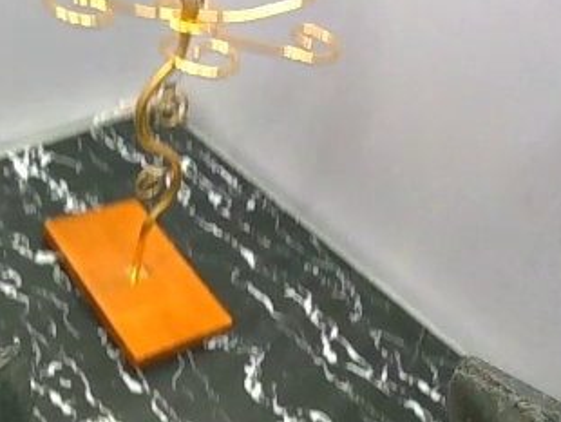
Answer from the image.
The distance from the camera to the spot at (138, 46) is 102.0 cm.
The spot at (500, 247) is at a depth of 81.0 cm.
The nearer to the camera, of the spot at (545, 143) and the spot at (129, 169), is the spot at (545, 143).
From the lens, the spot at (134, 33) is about 100.3 cm away.
